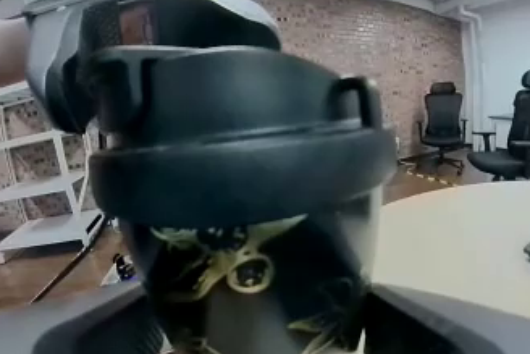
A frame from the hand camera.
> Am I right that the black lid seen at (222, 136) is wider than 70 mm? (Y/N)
N
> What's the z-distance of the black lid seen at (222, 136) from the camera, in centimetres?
4.7 cm
